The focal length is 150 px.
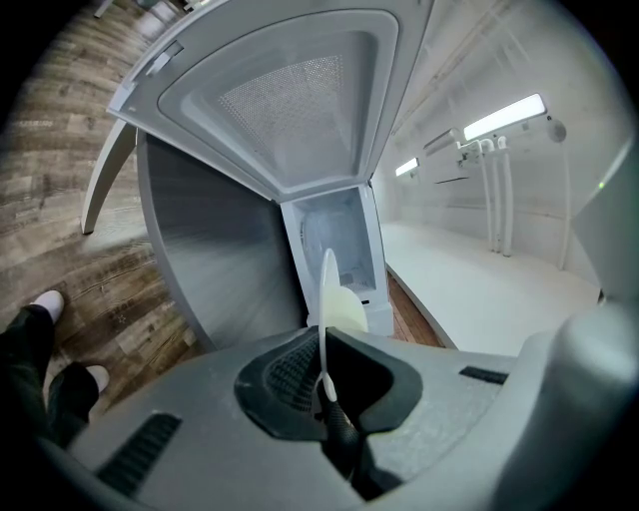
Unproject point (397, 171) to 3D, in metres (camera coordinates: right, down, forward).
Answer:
(2.155, -2.338, 3.644)

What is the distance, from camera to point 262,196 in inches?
12.61

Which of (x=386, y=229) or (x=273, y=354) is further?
(x=386, y=229)

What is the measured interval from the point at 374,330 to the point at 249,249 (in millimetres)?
388

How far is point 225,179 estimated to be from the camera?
0.201 m

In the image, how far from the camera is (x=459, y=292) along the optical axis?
0.939 metres

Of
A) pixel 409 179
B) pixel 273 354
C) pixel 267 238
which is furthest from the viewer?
pixel 409 179

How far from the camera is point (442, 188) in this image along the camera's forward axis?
7.854 feet

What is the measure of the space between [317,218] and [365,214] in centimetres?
30.9

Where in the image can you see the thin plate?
(326,294)

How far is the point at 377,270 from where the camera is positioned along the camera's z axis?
389 millimetres

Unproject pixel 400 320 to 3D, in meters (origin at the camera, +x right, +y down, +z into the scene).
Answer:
(0.629, 0.522, 1.051)

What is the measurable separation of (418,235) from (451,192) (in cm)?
106.0

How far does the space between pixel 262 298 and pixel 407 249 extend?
236.3 centimetres

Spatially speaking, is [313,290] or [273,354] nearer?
[273,354]

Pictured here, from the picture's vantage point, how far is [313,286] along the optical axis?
426mm

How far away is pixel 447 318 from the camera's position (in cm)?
77.7

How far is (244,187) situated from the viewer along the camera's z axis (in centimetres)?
25.3
